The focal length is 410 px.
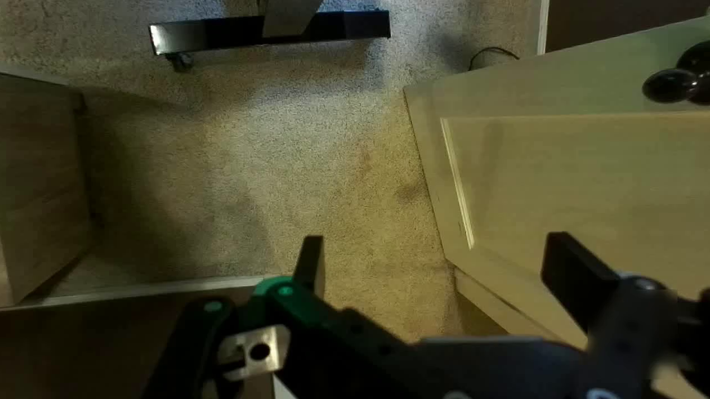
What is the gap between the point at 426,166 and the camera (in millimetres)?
1329

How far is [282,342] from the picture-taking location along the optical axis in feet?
0.377

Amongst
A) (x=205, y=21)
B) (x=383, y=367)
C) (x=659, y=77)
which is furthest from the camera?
(x=205, y=21)

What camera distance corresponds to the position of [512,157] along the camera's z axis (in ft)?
2.842

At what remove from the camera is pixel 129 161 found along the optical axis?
1151mm

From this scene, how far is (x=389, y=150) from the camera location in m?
1.317

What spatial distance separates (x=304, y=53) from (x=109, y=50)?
1.689 ft

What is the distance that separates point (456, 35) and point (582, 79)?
74.3cm

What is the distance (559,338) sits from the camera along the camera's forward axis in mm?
899

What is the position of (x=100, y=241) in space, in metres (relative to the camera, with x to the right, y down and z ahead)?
(-0.724, 0.120, 1.171)

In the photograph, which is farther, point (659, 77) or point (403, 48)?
point (403, 48)

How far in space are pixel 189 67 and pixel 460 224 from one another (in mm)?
891

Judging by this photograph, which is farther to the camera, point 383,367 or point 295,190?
point 295,190

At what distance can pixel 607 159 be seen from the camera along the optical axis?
0.633 meters

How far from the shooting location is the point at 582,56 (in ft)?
2.018

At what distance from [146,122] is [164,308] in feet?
1.678

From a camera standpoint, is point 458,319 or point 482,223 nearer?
point 482,223

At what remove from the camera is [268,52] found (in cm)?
118.1

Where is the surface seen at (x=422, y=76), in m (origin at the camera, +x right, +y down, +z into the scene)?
(0.213, -0.389, 1.295)

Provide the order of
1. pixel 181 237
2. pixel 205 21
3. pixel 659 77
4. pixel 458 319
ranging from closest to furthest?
pixel 659 77 → pixel 205 21 → pixel 181 237 → pixel 458 319

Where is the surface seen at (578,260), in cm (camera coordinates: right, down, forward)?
(7.4, 2.0, 13.5)

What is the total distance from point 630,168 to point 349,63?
848 mm

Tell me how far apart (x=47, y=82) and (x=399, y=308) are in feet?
3.883
